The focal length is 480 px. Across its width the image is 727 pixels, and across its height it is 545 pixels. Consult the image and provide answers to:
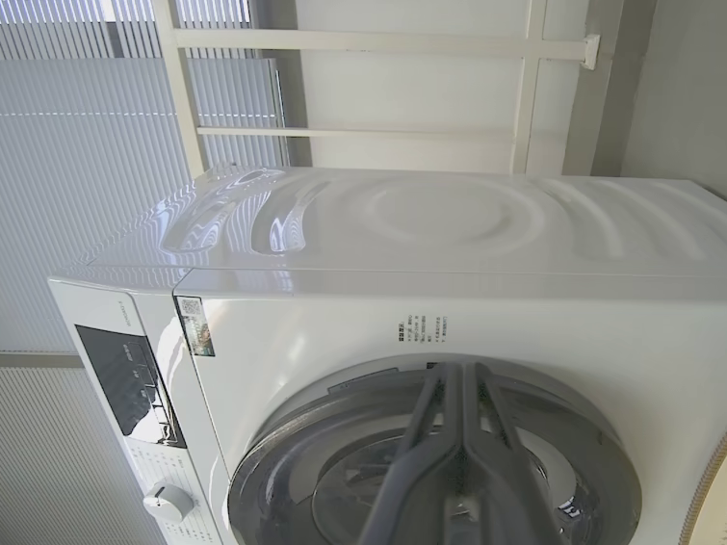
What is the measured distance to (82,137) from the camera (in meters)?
1.259

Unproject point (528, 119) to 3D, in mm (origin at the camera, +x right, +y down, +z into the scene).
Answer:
(383, -357, 1075)

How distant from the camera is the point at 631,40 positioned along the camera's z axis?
96.8 centimetres

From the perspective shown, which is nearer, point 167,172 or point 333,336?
point 333,336

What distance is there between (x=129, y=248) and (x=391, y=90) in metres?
0.788

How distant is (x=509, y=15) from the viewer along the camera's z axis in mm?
1003

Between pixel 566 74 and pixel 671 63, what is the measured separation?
26.9 centimetres

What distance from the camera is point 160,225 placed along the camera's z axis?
0.558 meters

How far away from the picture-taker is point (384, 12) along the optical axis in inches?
40.64

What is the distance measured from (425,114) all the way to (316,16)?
0.305 meters

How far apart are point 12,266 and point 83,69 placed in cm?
59.6

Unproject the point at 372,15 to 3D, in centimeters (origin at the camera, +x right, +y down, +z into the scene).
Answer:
(2.2, -54.3, 103.8)

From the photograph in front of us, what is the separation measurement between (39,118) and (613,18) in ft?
4.382

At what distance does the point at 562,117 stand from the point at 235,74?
76.8 centimetres

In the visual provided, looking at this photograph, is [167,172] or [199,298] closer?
[199,298]

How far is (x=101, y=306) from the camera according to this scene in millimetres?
464

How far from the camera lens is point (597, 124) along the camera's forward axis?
41.35 inches

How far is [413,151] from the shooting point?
3.790 ft

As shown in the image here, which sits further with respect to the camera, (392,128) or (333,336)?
(392,128)

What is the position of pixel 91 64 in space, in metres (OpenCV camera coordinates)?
(-0.600, -0.464, 1.186)

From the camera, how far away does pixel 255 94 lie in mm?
1148
